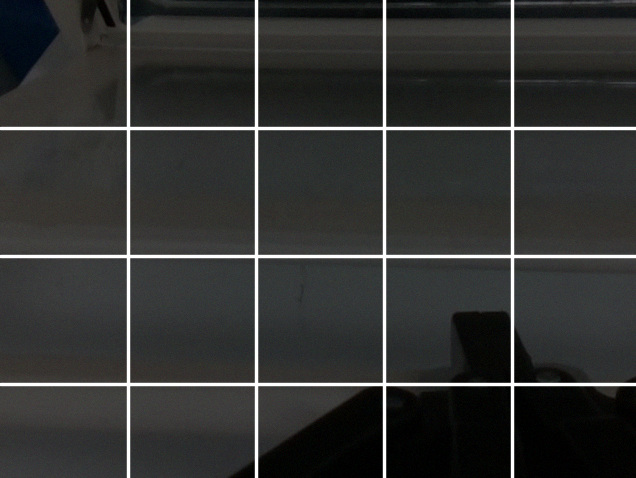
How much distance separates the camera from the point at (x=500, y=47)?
42.9cm.
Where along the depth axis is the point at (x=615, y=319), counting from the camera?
37.5cm.
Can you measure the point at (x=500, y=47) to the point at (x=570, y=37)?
3.6cm.
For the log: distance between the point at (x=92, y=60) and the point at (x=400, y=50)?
16.6cm.
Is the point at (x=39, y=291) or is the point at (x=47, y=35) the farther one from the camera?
The point at (x=47, y=35).
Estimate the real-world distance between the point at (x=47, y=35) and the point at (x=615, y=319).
48.5cm.
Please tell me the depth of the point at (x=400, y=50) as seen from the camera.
43.5cm.
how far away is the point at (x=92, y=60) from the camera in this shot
43.6cm.
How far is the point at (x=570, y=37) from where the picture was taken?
42.0cm.
